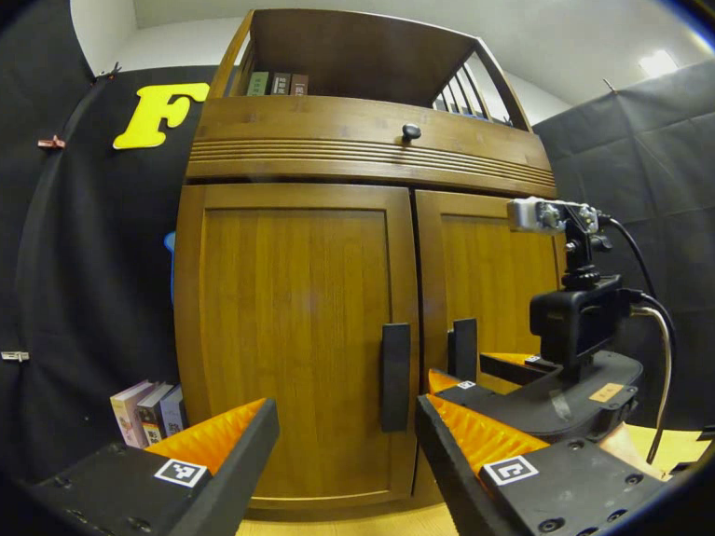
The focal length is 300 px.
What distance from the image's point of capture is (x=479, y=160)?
38.9 cm

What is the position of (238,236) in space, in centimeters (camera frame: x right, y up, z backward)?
(-13.3, 4.0, -31.3)

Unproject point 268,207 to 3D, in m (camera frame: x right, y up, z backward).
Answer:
(-0.101, 0.078, -0.320)

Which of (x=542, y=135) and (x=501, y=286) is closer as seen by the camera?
(x=501, y=286)

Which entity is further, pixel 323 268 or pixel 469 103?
pixel 469 103

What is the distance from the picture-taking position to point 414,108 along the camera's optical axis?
0.386 metres

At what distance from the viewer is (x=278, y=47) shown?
1.745ft

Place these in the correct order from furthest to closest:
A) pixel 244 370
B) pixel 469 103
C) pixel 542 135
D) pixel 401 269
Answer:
pixel 542 135 > pixel 469 103 > pixel 401 269 > pixel 244 370

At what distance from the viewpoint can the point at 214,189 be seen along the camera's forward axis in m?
0.309

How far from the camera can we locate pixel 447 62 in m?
0.615

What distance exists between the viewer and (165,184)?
0.656m

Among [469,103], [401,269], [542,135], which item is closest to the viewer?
[401,269]

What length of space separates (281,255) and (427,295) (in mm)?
178

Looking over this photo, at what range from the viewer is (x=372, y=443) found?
0.319 metres

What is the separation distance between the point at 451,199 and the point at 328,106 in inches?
8.76

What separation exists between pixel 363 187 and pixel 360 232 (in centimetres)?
6.3

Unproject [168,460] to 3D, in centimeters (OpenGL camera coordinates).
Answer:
(-6.2, -7.5, -6.4)

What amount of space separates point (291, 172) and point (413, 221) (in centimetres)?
16.7

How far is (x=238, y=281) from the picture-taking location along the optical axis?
30.8 centimetres

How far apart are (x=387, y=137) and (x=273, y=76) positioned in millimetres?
444

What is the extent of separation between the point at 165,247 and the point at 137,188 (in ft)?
0.728

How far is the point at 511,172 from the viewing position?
396mm

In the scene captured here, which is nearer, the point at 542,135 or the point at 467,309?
the point at 467,309
